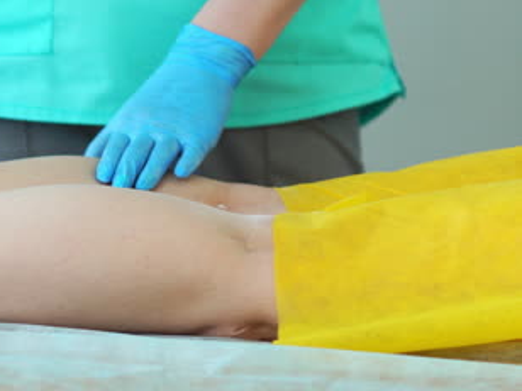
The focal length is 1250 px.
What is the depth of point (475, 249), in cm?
84.4
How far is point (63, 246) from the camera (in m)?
0.848
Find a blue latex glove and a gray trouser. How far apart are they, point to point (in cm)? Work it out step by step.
Blue latex glove: at (173, 112), depth ≈ 107.6 cm
Gray trouser: at (56, 139), depth ≈ 119.0 cm
Difference across the image ≈ 10.9 cm
Depth difference = 119.0 − 107.6 = 11.4 cm
Distance = √(difference across the image² + depth difference²) = √(10.9² + 11.4²) = 15.8 cm
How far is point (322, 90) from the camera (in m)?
1.189
